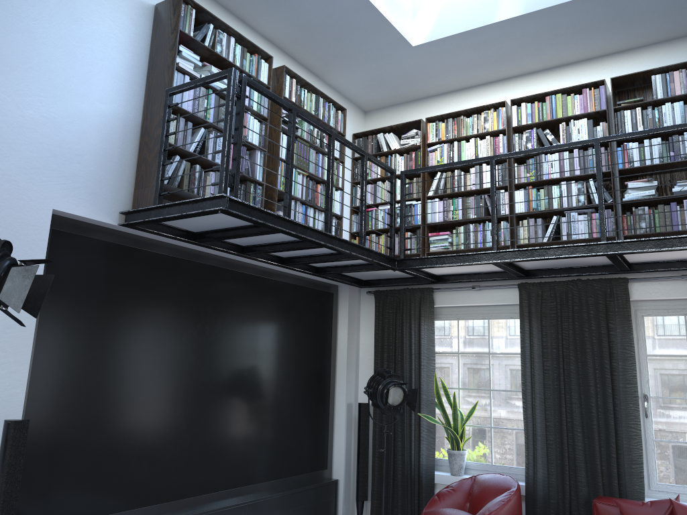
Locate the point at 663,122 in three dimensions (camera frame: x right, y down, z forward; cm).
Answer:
(270, -94, 501)

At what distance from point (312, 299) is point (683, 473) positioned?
351cm

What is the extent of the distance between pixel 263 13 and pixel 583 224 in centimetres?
333

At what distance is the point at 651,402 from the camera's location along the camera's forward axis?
16.3ft

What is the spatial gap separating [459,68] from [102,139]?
358cm

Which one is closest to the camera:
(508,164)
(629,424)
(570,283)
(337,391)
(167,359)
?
(167,359)

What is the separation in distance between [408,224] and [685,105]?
2649 mm

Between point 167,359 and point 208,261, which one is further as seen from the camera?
point 208,261

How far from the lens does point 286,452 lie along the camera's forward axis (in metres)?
5.41

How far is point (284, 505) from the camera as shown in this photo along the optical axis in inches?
205

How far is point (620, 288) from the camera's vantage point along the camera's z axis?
507 centimetres

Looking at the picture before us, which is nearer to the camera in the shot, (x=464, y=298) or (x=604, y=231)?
(x=604, y=231)

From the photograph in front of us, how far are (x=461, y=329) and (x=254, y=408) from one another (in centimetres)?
221

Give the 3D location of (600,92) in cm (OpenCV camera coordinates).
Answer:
(231, -127, 535)

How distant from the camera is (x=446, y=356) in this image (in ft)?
19.8

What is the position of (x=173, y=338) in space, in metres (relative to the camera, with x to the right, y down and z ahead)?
(-1.27, 0.78, 4.43)

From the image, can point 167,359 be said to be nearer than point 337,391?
Yes

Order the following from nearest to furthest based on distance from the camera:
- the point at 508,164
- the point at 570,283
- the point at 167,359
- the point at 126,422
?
the point at 126,422, the point at 167,359, the point at 570,283, the point at 508,164

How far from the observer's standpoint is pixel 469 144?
5924 millimetres

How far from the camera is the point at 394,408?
17.3 feet

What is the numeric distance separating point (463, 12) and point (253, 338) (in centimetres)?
347

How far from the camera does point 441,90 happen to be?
21.2 ft

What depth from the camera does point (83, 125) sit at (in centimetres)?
383
